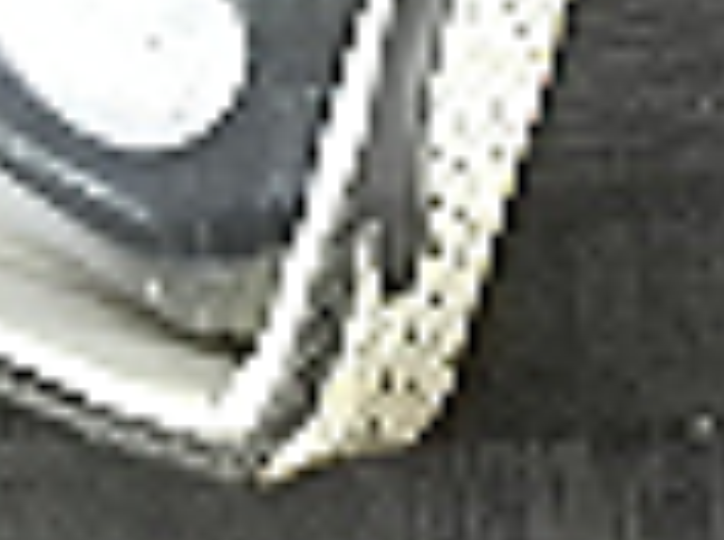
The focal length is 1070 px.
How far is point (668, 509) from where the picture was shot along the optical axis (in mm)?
421

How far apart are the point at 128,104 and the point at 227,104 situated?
0.046 meters

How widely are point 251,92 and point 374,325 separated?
0.386ft

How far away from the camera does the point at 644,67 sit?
438 mm

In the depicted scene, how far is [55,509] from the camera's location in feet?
1.638

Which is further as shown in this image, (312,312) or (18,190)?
(18,190)

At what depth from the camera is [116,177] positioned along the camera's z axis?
16.19 inches

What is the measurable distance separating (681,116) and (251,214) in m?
0.176

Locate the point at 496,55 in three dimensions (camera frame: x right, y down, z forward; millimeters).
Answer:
(47, -75, 374)

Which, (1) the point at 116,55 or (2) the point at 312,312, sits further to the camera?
(1) the point at 116,55

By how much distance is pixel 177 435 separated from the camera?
305 millimetres

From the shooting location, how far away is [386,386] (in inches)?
14.40

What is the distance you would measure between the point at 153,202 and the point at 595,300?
0.178 metres

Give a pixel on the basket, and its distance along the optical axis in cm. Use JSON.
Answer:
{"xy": [484, 214], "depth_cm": 41.8}

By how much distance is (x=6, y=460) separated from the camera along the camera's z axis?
1.672 feet

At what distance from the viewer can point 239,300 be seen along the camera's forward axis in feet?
1.334

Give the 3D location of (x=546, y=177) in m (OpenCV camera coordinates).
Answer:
(0.075, -0.039, 0.446)
